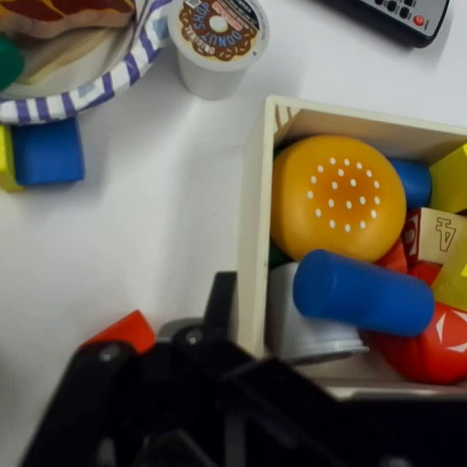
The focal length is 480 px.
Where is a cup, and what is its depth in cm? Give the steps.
Pixel: (216, 48)
Edges: (177, 50), (264, 50)
Apparent size = 264 - 177 = 87 px
Real size: about 4.3 cm
Depth = focal length * real size / apparent size = 480 * 4.3 / 87 = 23.7 cm
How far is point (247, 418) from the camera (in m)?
0.092
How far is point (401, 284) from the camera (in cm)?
21.1
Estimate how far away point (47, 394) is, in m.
0.231
